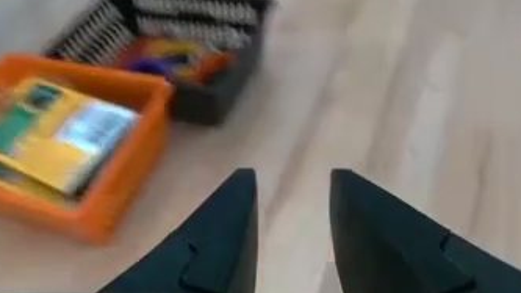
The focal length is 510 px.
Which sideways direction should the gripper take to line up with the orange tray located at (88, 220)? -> Left
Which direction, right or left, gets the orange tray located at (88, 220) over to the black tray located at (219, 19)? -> Right
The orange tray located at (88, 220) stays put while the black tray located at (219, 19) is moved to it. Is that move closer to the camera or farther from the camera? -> Closer
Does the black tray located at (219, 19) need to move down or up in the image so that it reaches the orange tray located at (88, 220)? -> Down
